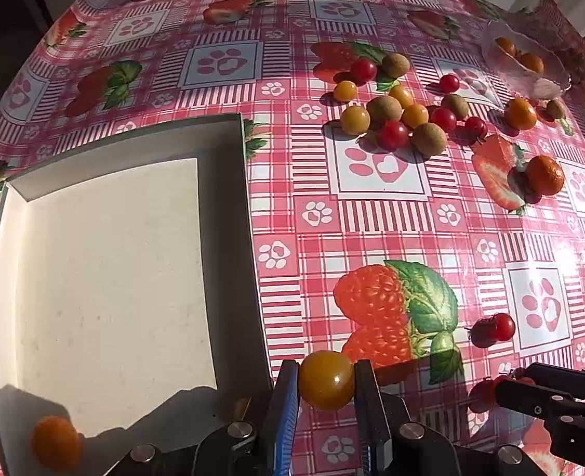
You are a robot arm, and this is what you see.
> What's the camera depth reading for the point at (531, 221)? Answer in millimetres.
223
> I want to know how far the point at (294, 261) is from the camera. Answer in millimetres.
203
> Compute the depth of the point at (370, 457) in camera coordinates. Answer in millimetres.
66
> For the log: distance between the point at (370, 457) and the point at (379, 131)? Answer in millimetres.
222
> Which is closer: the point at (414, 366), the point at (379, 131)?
point at (414, 366)
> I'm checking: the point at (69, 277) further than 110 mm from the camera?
yes
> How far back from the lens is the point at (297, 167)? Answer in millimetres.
230
